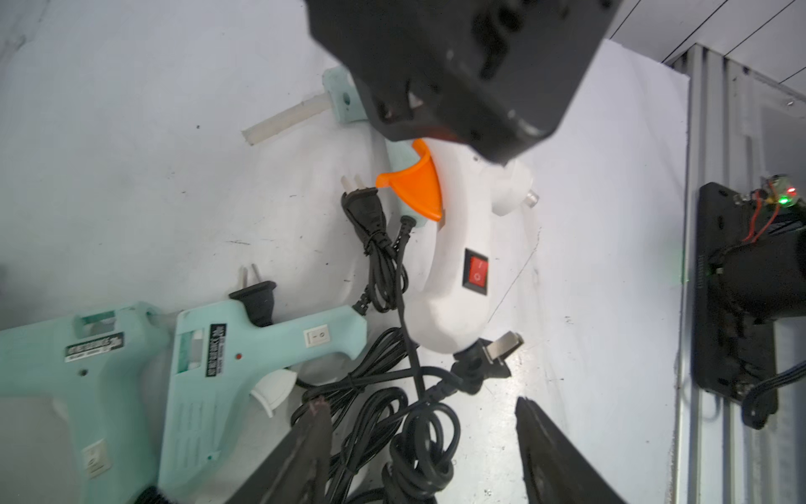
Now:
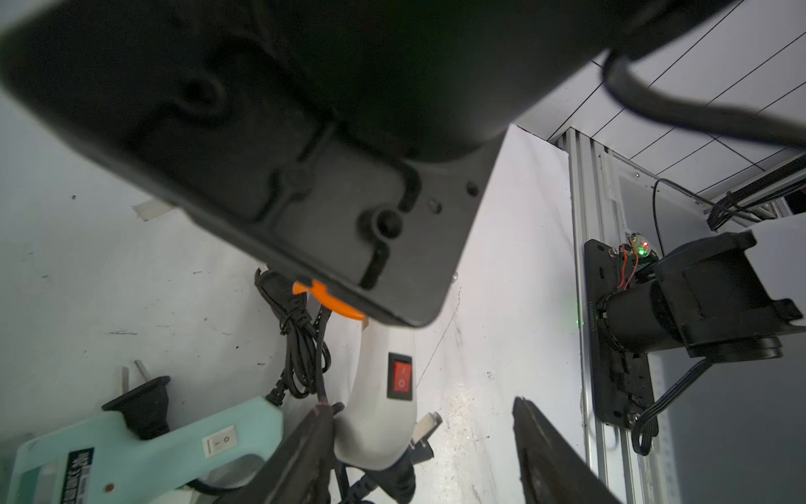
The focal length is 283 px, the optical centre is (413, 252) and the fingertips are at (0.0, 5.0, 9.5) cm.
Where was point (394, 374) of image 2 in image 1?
[470, 267]
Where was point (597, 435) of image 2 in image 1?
[693, 401]
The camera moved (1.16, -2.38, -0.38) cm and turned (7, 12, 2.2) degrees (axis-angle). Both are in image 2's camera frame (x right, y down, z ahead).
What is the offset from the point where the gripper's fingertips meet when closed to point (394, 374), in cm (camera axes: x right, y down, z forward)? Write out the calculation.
Match in image 1: (470, 267)
Lens distortion: small, but non-square pixels can throw off triangulation
Depth ≈ 10.1 cm
Right of the camera ≈ -0.7 cm
Down from the camera ≈ 4.1 cm
Offset = (right, down, depth) - fingertips = (-0.7, 4.1, 10.1) - (0.0, 5.0, 9.5) = (-0.7, -0.9, 0.6) cm
Would the fingertips close on that exact spot? maybe
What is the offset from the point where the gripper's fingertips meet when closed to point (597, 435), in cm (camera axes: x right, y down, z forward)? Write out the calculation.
Match in image 1: (693, 401)
Lens distortion: small, but non-square pixels can throw off triangulation
Depth ≈ 26.8 cm
Right of the camera ≈ 17.5 cm
Down from the camera ≈ 16.3 cm
Offset = (right, down, depth) - fingertips = (17.5, 16.3, 26.8) - (0.0, 5.0, 9.5) = (17.5, 11.3, 17.3) cm
Would the fingertips close on that exact spot? no
